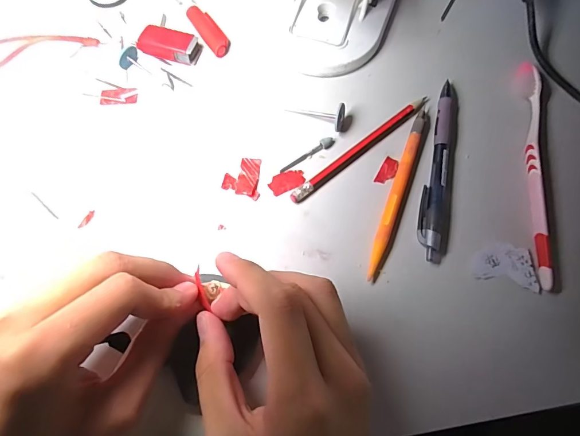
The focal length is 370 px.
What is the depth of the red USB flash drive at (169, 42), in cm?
29.7
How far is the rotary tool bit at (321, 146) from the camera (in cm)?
27.5
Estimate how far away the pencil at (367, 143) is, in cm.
27.5
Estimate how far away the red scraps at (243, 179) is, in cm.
26.9
